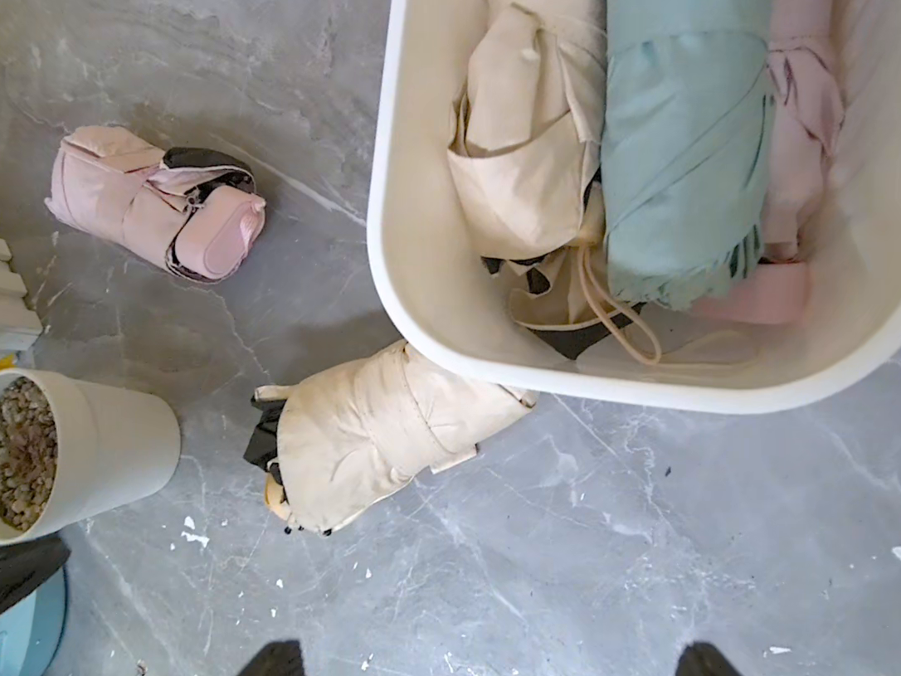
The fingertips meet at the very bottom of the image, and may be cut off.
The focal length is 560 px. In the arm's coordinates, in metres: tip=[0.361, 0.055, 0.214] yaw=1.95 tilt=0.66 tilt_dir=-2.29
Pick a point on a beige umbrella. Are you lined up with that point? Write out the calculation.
Beige umbrella: at (529, 108)
Where the gripper would land if lowered vertically: (616, 509)
Gap right in the picture: about -0.015 m
Gap up in the picture: about 0.146 m
Picture right, in the arm's axes = (cos(yaw), sin(yaw)) = (cos(1.95), sin(1.95)) = (-0.370, 0.929)
Picture up, in the arm's axes = (-sin(yaw), cos(yaw)) = (-0.929, -0.370)
Move = gap right * picture right + gap up * picture up = -0.015 * (-0.370, 0.929) + 0.146 * (-0.929, -0.370) = (-0.130, -0.068) m
New position = tip + move = (0.361, 0.055) + (-0.130, -0.068) = (0.231, -0.013) m
Length of the move = sqrt((-0.130)^2 + (-0.068)^2) = 0.147 m
Lined up (within 0.02 m)? 0.147 >= 0.02, so no
